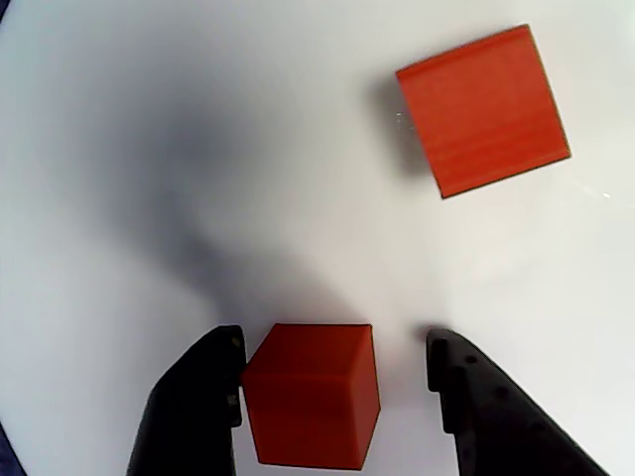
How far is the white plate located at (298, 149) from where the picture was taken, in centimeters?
9.7
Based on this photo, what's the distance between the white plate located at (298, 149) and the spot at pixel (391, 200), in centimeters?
1.9
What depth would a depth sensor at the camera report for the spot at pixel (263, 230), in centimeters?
10.3
